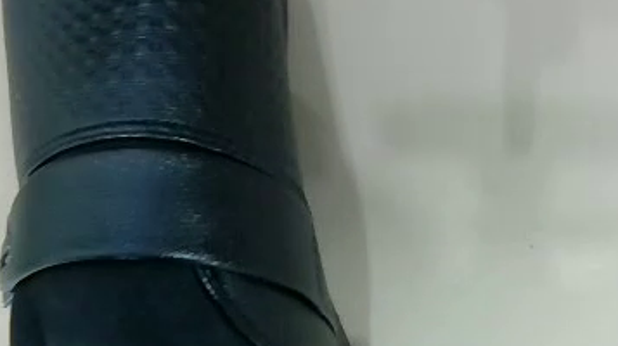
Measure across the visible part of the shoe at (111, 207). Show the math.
Actual size ≈ 6.7 cm
Edges: (8, 228), (300, 171)
Size in the image = √((300 − 8)² + (228 − 171)²) = 298 px
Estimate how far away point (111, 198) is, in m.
0.114
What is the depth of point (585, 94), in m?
0.174
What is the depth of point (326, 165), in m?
0.195
